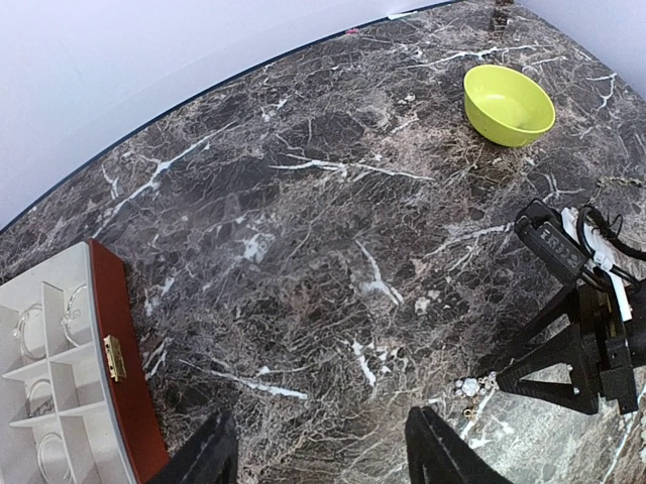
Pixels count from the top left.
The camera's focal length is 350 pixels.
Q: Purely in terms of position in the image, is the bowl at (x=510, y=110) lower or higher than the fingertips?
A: Higher.
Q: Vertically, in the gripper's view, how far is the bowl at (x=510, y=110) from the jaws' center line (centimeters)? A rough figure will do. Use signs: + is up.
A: +9
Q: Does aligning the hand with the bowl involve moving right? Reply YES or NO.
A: YES.
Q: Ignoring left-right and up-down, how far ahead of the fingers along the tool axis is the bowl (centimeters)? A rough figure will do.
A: 33
